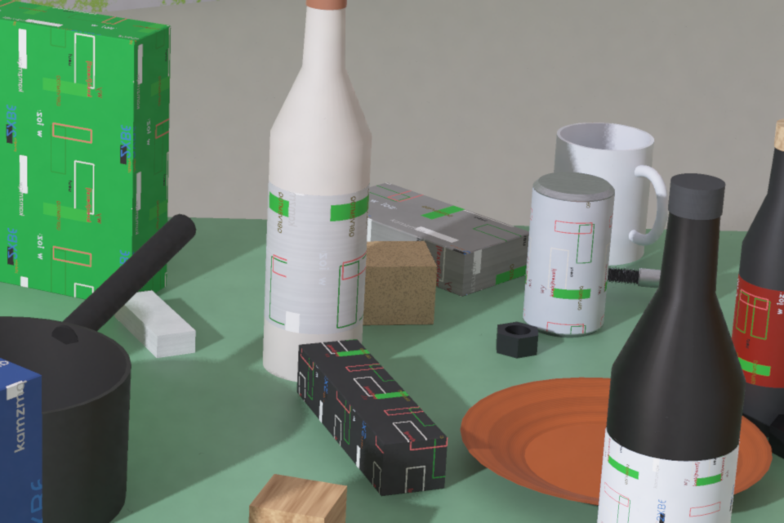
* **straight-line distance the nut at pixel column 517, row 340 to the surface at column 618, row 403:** 51 centimetres
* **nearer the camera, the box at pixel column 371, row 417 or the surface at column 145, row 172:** the box at pixel column 371, row 417
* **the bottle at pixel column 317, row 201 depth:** 166 centimetres
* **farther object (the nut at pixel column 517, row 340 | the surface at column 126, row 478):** the nut at pixel column 517, row 340
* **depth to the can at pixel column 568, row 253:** 179 centimetres
